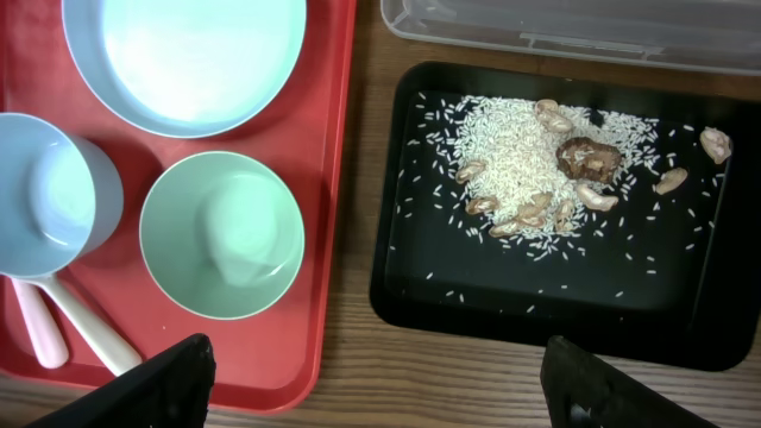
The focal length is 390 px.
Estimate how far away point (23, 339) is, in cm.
33.8
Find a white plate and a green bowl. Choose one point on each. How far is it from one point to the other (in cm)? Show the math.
White plate: pixel (184, 60), depth ≈ 30.3 cm
Green bowl: pixel (222, 233), depth ≈ 31.5 cm
Difference in the image plane ≈ 14.1 cm
Depth difference = 31.5 - 30.3 = 1.2 cm
Distance = sqrt(difference in the image plane^2 + depth difference^2) = sqrt(14.1^2 + 1.2^2) = 14.2 cm
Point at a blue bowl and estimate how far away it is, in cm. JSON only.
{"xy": [49, 195], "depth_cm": 32.0}
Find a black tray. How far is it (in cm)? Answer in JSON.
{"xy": [404, 285], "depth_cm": 31.1}
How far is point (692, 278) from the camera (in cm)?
29.7
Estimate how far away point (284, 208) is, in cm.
30.6
